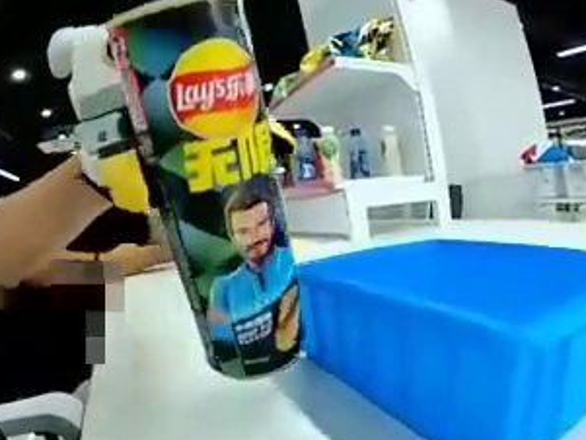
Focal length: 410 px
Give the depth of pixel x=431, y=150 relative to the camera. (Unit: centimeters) 125.3 cm
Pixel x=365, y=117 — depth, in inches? 58.4 in
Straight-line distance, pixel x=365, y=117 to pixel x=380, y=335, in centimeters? 136.7 cm
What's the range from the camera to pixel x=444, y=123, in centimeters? 288.9 cm
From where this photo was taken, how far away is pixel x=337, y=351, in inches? 10.4 in
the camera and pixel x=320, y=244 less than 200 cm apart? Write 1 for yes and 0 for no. 1
